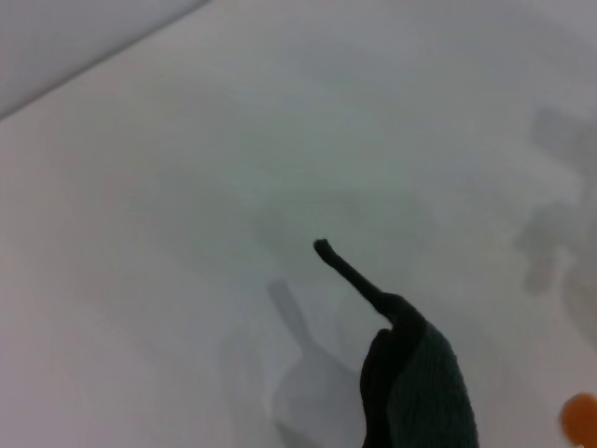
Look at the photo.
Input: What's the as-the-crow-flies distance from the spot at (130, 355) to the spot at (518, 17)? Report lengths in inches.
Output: About 16.6 in
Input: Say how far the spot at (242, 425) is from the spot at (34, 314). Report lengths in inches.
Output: About 4.2 in
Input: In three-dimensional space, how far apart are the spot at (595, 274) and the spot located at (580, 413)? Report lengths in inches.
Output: About 3.5 in
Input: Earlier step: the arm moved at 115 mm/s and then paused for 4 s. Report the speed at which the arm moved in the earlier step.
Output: The arm moved at 115 mm/s.
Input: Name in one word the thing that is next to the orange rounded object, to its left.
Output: Cloth
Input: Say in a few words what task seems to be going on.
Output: Wiping a pale surface
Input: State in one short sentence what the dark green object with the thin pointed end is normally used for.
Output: It is normally used for wiping or drying things.
